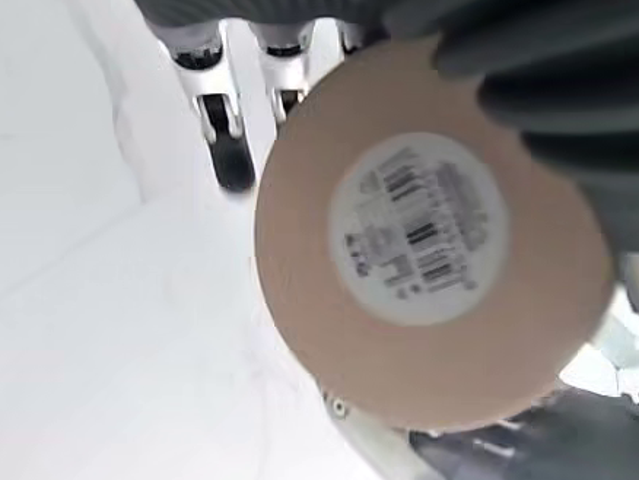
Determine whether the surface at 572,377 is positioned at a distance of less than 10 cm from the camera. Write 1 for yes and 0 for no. 1
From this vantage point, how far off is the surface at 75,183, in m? Looks like 0.572 m.
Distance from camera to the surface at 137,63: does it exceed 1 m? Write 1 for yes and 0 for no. 0
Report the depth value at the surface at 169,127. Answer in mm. I'd say 592 mm.
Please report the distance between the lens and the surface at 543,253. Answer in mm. I'd estimate 79 mm.
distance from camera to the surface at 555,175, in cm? Depth: 7.8 cm.
